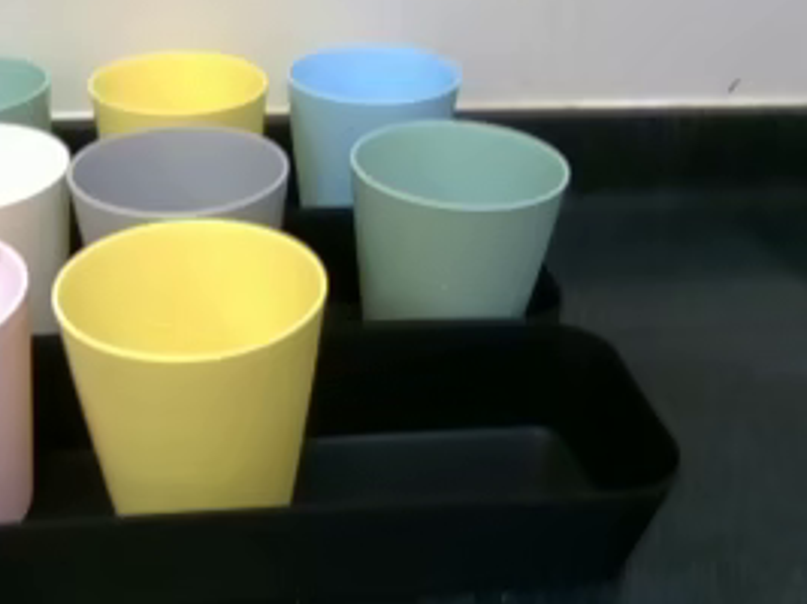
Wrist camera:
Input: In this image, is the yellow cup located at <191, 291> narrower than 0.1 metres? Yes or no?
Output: yes
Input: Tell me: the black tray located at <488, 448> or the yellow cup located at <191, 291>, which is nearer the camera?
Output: the yellow cup
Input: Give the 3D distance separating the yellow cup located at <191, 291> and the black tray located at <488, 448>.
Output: 0.124 metres
